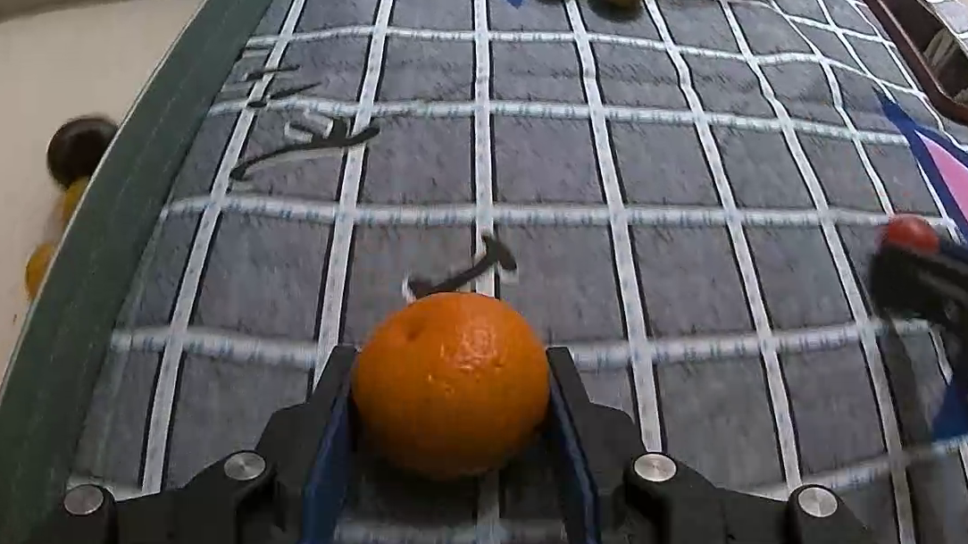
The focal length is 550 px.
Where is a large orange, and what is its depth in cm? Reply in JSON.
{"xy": [453, 374], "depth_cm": 9.3}
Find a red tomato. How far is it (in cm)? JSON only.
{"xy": [914, 233], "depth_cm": 12.8}
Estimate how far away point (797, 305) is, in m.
0.139
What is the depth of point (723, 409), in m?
0.122
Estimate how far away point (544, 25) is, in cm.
21.0
